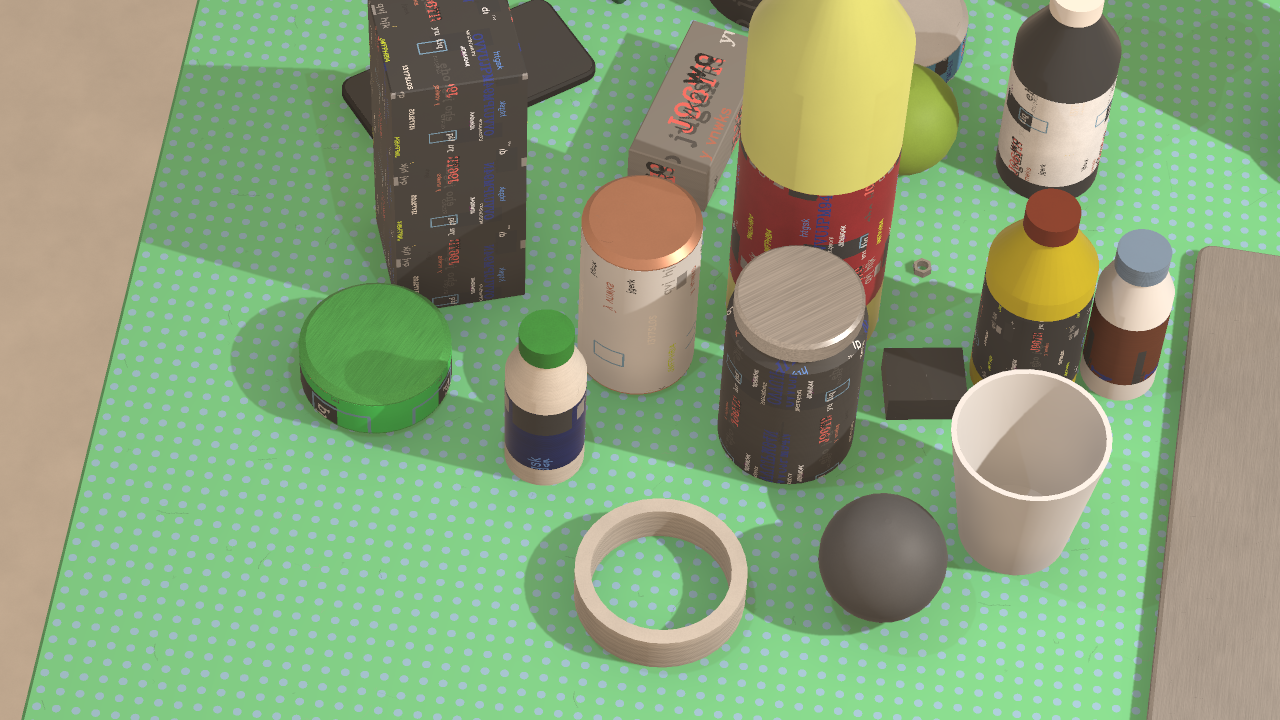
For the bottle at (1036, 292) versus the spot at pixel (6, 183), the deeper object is the spot at pixel (6, 183).
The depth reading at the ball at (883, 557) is 1.97m.
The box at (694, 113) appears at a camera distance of 2.18m.
